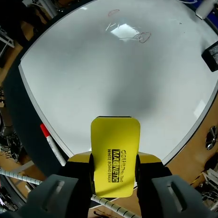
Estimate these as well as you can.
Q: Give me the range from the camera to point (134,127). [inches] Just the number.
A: 3.5
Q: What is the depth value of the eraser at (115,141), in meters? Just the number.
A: 0.088
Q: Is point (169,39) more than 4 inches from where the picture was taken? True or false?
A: True
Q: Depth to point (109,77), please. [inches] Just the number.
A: 8.2
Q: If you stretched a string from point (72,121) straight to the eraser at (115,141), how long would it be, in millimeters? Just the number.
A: 155
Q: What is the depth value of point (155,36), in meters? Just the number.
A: 0.200
